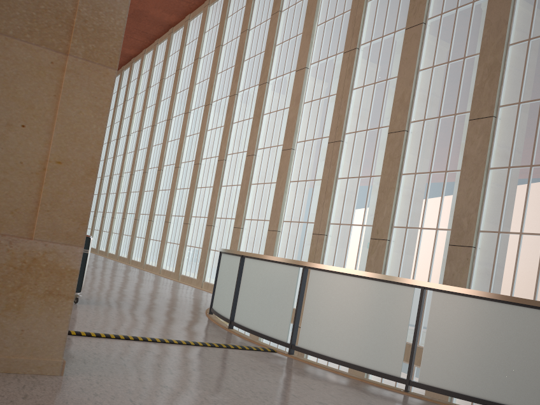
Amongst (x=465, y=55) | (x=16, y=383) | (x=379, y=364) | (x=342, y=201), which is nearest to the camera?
(x=16, y=383)

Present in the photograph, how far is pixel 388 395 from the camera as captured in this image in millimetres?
8272

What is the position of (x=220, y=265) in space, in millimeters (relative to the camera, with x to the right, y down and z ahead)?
(-1299, 1646, 14538)

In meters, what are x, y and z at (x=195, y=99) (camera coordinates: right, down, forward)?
(-4.62, -6.41, 35.32)

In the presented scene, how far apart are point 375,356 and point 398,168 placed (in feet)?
32.1

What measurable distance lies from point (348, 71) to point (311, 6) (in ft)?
16.6

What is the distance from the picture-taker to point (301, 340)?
33.5 ft

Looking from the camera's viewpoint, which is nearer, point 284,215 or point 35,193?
point 35,193

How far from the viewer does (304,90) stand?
24.1m

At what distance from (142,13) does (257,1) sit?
44.7 feet

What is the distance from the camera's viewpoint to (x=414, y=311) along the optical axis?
16260 millimetres

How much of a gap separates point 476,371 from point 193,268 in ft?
76.5

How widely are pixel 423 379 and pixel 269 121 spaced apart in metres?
19.0

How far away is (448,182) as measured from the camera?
16200mm

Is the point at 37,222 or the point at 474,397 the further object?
the point at 474,397

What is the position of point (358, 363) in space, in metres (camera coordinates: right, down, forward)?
(1.48, 2.68, 9.27)

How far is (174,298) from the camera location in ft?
57.2

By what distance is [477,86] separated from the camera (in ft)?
52.1

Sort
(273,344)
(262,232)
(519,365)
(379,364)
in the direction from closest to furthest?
(519,365) < (379,364) < (273,344) < (262,232)

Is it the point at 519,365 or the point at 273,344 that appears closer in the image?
the point at 519,365

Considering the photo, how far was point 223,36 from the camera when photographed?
109 feet

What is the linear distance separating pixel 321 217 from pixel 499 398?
13.1 meters

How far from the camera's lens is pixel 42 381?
19.1 feet
